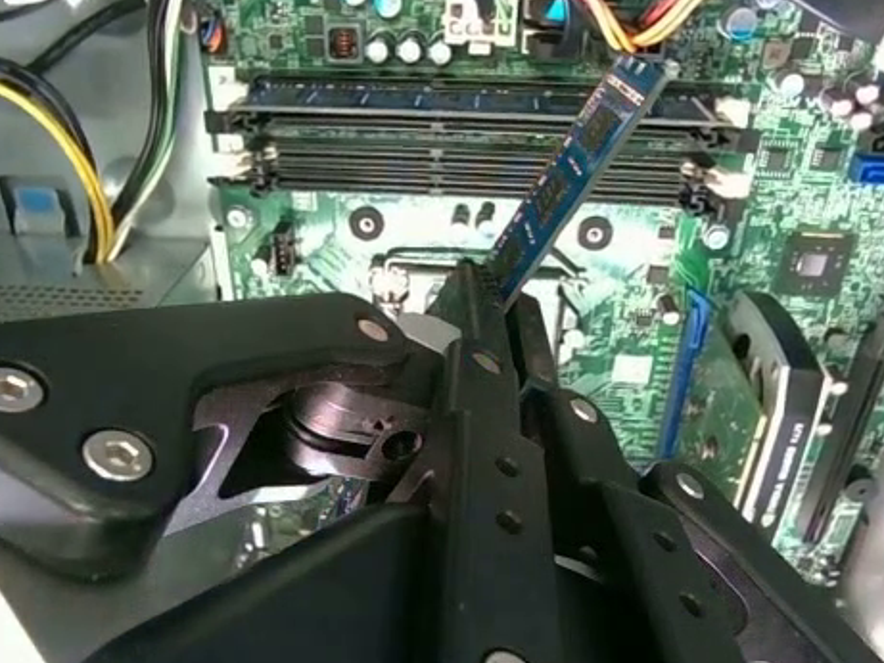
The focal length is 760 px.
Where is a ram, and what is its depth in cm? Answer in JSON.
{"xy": [578, 169], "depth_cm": 15.2}
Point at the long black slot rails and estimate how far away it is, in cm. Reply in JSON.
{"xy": [472, 158], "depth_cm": 23.4}
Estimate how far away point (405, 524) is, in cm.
8.8
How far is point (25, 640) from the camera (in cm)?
6.5
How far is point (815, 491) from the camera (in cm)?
28.2
